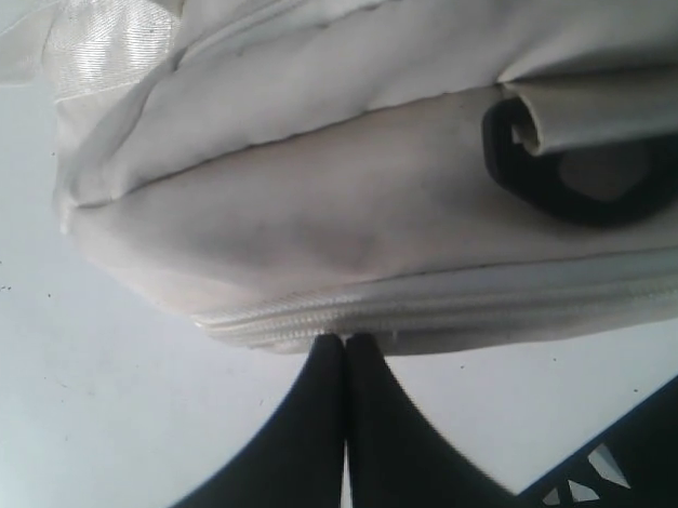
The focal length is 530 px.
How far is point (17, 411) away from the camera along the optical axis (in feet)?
1.093

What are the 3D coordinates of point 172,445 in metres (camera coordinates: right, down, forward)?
(-0.101, 0.116, 0.331)

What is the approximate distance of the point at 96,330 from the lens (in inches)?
12.61

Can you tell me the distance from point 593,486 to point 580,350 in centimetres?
9.3

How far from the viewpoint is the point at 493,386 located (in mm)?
307

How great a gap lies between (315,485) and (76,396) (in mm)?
311

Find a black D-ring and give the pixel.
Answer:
(565, 171)

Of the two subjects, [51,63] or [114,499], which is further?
[114,499]

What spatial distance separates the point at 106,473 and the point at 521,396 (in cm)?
25.5

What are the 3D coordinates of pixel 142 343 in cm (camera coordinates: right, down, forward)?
(-11.7, 5.3, 31.9)

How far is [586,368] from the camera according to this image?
0.300 meters

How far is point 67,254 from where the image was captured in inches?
12.29

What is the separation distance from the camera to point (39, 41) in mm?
257

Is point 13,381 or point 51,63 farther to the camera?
point 13,381

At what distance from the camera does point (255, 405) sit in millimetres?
323

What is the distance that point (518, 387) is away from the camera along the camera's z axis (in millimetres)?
306

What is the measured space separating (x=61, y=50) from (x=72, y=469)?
24.8cm
